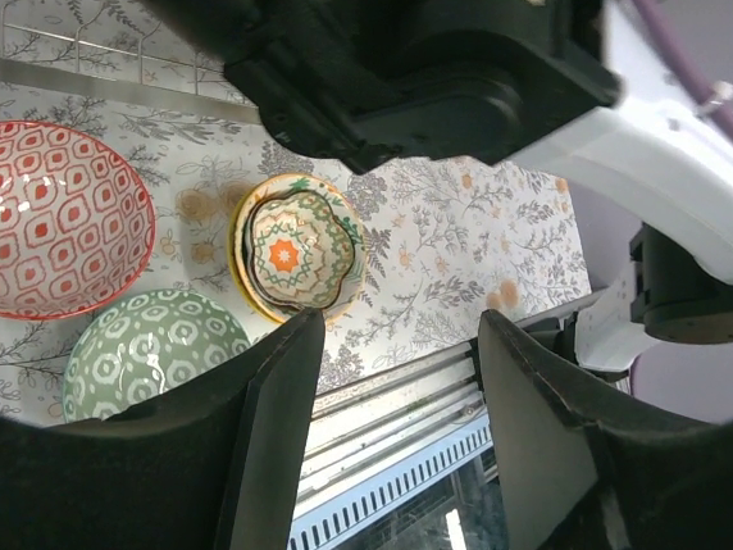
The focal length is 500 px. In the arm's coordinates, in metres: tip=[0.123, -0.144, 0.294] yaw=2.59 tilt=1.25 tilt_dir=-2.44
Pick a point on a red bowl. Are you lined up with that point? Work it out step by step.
Red bowl: pixel (77, 214)
Spot straight below the gripper: (147, 352)
Gap right in the image: about -0.049 m
Gap up in the image: about 0.091 m
Image right, in the arm's axes = (cos(yaw), sin(yaw)) = (cos(2.59), sin(2.59)) = (-0.852, 0.524)
Image up, in the arm's axes = (-sin(yaw), cos(yaw)) = (-0.524, -0.852)
Move = gap right * image right + gap up * image up = -0.049 * (-0.852, 0.524) + 0.091 * (-0.524, -0.852) = (-0.006, -0.103) m
New position = tip + move = (0.123, -0.144) + (-0.006, -0.103) = (0.117, -0.247) m
Length of the move = sqrt((-0.006)^2 + (-0.103)^2) = 0.103 m
Lined up (within 0.02 m)? 0.103 >= 0.02, so no
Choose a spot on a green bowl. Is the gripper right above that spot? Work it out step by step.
Green bowl: pixel (156, 339)
Spot straight below the gripper: (147, 352)
Gap right in the image: about 0.004 m
Gap up in the image: about 0.009 m
Image right, in the arm's axes = (cos(yaw), sin(yaw)) = (cos(2.59), sin(2.59)) = (-0.852, 0.524)
Image up, in the arm's axes = (-sin(yaw), cos(yaw)) = (-0.524, -0.852)
Move = gap right * image right + gap up * image up = 0.004 * (-0.852, 0.524) + 0.009 * (-0.524, -0.852) = (-0.008, -0.006) m
New position = tip + move = (0.123, -0.144) + (-0.008, -0.006) = (0.115, -0.150) m
Length of the move = sqrt((-0.008)^2 + (-0.006)^2) = 0.010 m
Lined up (within 0.02 m)? 0.010 < 0.02, so yes
